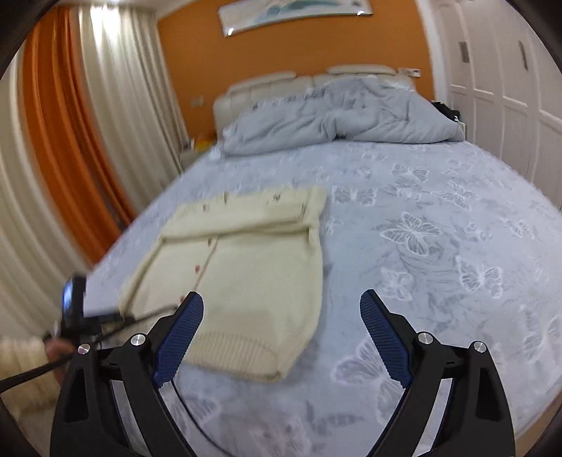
Prompt: So how far away from us is the cream padded headboard @ x=270, y=82 in this picture?
A: 2911 mm B: 1561 mm C: 5430 mm
Response: B

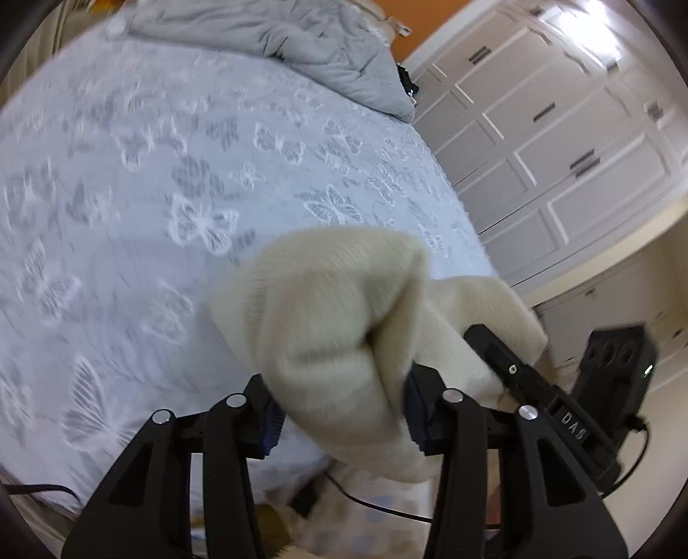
Prompt: So how far away from us is the spot at x=488, y=240 in this picture?
A: 1546 mm B: 6308 mm C: 3123 mm D: 765 mm
Response: A

